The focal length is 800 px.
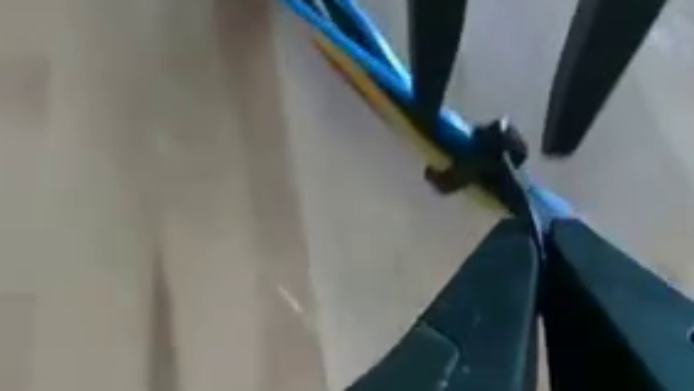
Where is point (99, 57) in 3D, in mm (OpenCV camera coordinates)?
(-49, -28, 166)

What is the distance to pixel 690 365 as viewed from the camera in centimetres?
6.2

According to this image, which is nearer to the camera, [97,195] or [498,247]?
[498,247]

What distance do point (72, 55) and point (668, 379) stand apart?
13.8 centimetres

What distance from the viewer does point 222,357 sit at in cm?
13.9

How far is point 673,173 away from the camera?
17.3 cm

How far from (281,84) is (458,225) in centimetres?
4.8

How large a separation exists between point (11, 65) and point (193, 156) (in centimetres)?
4.0

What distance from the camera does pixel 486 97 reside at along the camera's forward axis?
17.6 centimetres

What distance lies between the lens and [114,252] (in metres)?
0.14

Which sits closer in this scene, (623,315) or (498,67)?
(623,315)

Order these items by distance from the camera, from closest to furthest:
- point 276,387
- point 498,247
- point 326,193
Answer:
point 498,247, point 276,387, point 326,193

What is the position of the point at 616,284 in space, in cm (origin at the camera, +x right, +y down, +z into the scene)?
(2.8, 0.9, 7.9)

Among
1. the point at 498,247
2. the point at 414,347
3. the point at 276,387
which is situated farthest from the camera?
the point at 276,387

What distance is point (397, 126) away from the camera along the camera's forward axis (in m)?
0.17

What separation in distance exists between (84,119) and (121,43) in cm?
2.0

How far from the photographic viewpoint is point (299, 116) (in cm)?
16.6

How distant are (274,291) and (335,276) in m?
0.01

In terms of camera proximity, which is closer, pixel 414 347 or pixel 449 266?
pixel 414 347

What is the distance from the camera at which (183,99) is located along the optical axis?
16.4 centimetres

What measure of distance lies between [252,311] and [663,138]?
0.335 feet

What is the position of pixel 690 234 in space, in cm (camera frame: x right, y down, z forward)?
(7.5, 0.9, 16.5)

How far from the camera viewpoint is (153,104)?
16.2cm
